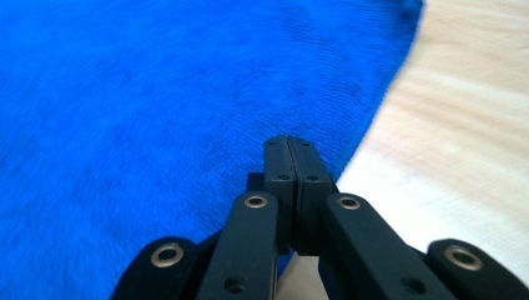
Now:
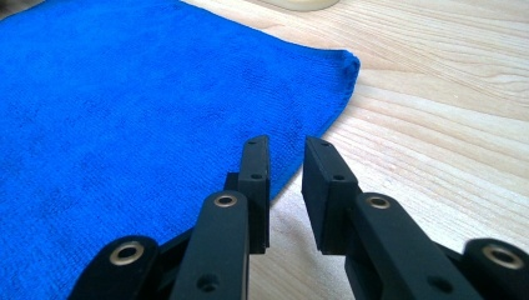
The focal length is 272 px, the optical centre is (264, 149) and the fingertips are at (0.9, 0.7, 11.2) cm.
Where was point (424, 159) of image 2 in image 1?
[453, 149]
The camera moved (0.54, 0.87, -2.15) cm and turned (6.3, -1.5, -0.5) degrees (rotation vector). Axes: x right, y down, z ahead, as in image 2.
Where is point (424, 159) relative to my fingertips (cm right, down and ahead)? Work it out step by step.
Same point in image 1: (453, 149)
Lens distortion: small
Without the rotation = (453, 149) rotated by (-6.3, 1.5, 0.5) degrees = (465, 181)
Parallax in x = 465 - 424 = 41 px
Pixels from centre = 465 - 264 = 201 px
Depth = (focal length * move right - pixels from centre * move ahead) / parallax = (272 * 0.54 - 201 * (-2.15)) / 41 = (146.88 - (-432.15)) / 41 = 579.03 / 41 = 14.1 cm
Right of the camera = (x - centre x) * depth / focal length = (424 - 264) * 14.1 / 272 = 8.3 cm
Down from the camera = (y - centre y) * depth / focal length = (159 - 149) * 14.1 / 272 = 0.5 cm
From the fingertips = (right, down, depth) - fingertips = (8.3, 0.5, 14.1) - (0.9, 0.7, 11.2) = (7.4, -0.2, 2.9) cm
Between the fingers? no
